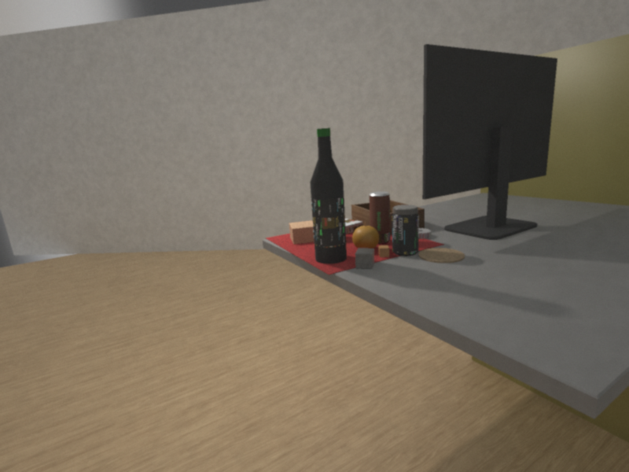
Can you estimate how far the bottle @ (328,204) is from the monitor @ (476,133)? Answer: approx. 45.3 cm
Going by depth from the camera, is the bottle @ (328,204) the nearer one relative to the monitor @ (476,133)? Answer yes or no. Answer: yes
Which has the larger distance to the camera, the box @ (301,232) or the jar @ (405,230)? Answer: the box
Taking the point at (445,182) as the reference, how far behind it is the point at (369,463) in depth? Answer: approx. 41.6 cm
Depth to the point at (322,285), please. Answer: approx. 294.1 cm
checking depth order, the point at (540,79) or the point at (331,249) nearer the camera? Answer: the point at (331,249)
